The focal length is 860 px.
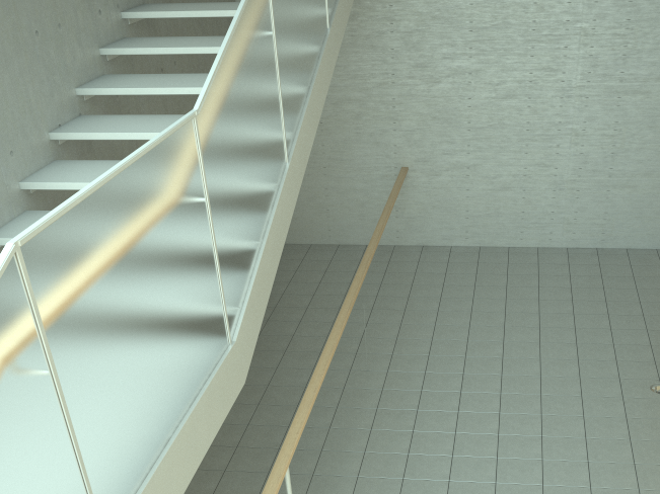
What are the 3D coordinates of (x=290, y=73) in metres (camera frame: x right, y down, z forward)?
(-0.21, -0.93, 5.46)

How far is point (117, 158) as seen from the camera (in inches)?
268

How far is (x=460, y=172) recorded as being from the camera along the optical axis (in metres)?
9.90

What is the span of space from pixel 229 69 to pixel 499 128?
5801mm

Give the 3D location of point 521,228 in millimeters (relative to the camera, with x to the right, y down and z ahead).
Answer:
(2123, -206, 9962)

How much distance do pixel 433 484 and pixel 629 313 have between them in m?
3.39

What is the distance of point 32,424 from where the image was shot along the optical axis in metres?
2.42

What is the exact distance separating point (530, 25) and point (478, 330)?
3128mm

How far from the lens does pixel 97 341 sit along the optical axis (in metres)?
2.85

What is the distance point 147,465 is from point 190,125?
1.40m

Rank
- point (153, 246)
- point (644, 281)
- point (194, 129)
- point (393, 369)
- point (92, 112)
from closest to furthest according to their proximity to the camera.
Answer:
point (153, 246), point (194, 129), point (92, 112), point (393, 369), point (644, 281)

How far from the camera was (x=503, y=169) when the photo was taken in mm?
9802

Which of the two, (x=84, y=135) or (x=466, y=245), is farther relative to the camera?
(x=466, y=245)

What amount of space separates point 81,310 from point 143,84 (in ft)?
12.3

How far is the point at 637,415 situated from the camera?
21.1 ft

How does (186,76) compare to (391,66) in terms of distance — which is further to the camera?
(391,66)

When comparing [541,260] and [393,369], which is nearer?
[393,369]

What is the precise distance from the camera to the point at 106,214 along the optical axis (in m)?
2.99

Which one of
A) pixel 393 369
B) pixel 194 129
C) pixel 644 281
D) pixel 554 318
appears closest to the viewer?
pixel 194 129

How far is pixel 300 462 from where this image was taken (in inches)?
241

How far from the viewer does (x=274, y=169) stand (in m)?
5.05

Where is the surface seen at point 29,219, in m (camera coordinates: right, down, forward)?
(-1.71, -0.12, 5.36)

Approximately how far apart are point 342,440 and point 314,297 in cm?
281
